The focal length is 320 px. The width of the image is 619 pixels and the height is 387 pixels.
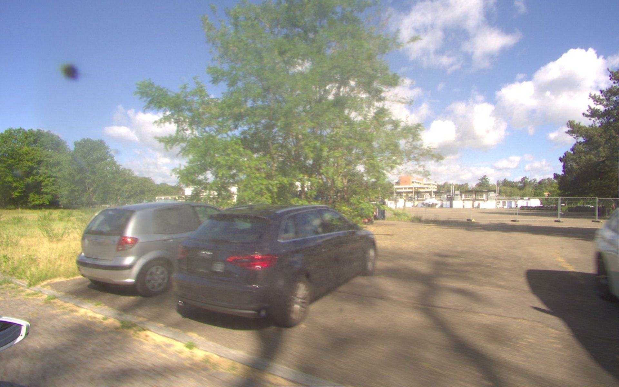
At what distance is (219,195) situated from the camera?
10.3m

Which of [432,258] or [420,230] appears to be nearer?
[432,258]

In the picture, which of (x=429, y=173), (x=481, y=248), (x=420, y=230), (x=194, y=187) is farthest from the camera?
(x=429, y=173)

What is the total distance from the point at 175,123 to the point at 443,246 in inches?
349

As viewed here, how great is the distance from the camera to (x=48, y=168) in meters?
60.0

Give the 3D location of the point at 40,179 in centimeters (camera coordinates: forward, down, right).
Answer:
(5528, -334, -4708)

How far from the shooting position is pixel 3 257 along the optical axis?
787 cm

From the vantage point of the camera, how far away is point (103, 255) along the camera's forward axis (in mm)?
5084

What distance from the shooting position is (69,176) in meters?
53.3

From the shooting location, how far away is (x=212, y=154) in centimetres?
910

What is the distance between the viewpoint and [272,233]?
12.5 feet

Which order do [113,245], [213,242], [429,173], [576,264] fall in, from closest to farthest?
[213,242] < [113,245] < [576,264] < [429,173]

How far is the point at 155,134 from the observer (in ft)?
26.1

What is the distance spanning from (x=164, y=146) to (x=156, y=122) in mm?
1595

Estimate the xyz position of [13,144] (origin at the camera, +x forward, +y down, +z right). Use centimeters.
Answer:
(6704, -1114, -6287)

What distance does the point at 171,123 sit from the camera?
10146 millimetres

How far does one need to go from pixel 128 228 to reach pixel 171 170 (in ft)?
19.8

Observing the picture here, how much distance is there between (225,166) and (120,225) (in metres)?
3.85

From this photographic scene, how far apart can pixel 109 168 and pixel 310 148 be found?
178 feet

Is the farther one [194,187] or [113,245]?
[194,187]

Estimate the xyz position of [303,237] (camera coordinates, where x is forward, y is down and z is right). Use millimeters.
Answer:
(4204, 489, -91)

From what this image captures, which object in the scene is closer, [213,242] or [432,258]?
[213,242]

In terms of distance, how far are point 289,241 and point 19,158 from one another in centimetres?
7374
